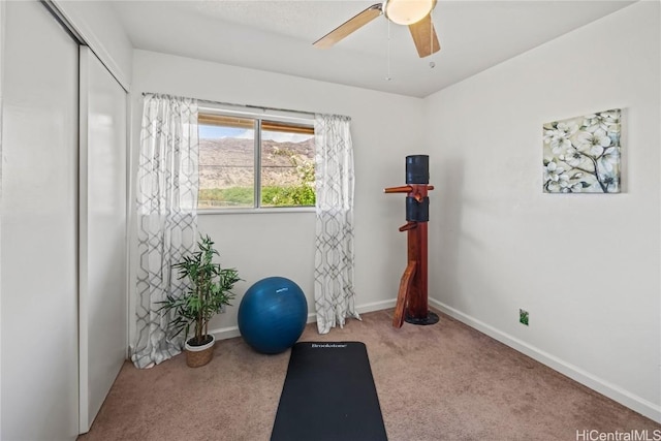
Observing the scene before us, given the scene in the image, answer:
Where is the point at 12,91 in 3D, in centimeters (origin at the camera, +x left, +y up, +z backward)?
(113, 46, -104)

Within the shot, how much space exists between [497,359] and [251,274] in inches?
86.8

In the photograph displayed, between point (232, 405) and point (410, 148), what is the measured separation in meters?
3.03

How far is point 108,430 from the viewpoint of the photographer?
5.38 ft

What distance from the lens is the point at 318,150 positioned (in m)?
2.89

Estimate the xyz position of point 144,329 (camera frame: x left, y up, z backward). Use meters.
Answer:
(1.49, -0.88, -2.34)

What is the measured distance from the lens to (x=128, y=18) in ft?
6.37

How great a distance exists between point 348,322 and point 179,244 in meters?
1.80

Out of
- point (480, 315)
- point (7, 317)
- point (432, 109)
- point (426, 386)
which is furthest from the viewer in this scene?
point (432, 109)

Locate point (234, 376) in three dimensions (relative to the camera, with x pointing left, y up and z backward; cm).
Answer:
(70, -114, -214)

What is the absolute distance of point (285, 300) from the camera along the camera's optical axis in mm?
2342

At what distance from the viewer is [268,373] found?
218cm

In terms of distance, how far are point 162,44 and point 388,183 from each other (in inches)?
95.7

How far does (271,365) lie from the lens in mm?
2281

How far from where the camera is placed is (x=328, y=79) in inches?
115

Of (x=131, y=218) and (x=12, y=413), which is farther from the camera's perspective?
(x=131, y=218)

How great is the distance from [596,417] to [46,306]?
2977mm

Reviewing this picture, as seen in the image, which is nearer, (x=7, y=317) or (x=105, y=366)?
(x=7, y=317)

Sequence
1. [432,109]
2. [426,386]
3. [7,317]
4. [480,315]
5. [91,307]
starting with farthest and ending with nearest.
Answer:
[432,109], [480,315], [426,386], [91,307], [7,317]

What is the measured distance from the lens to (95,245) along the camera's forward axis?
5.52 feet

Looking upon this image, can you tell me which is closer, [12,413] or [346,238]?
[12,413]

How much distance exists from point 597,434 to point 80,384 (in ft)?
9.37

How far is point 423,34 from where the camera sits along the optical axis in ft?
5.27
